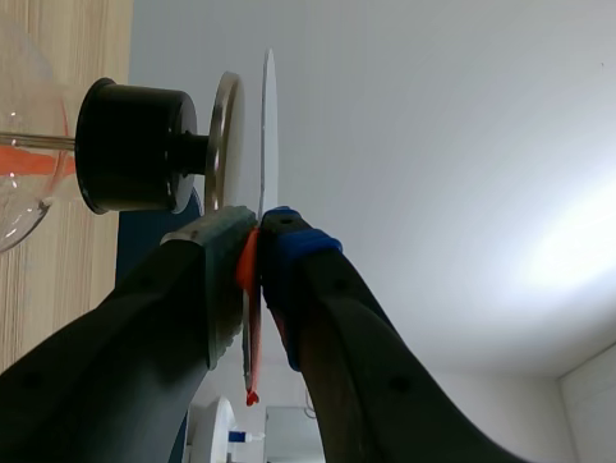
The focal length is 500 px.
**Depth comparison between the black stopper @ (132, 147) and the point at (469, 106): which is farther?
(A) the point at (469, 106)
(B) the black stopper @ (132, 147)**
(A) the point at (469, 106)

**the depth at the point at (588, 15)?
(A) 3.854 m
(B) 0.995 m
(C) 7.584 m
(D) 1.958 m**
(B) 0.995 m

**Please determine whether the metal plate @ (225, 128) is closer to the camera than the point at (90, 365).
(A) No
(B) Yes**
(A) No

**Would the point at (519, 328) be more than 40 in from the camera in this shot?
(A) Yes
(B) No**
(A) Yes

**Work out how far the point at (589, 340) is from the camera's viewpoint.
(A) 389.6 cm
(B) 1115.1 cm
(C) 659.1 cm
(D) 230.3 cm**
(D) 230.3 cm

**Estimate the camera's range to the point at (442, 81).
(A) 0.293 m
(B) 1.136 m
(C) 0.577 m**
(B) 1.136 m

